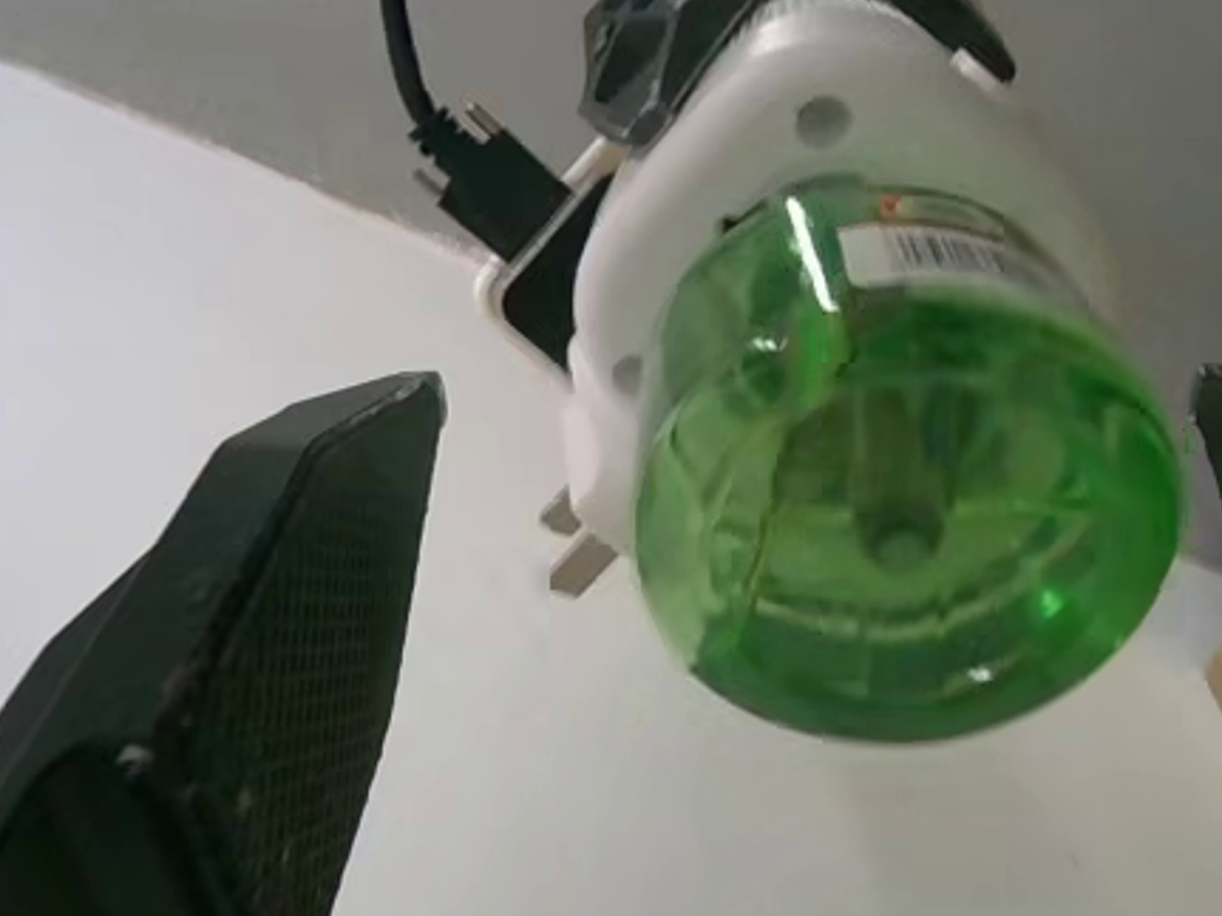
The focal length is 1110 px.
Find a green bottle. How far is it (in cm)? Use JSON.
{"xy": [911, 500], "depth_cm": 10.3}
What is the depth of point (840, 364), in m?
0.097
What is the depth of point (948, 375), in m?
0.098
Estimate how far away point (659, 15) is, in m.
0.174
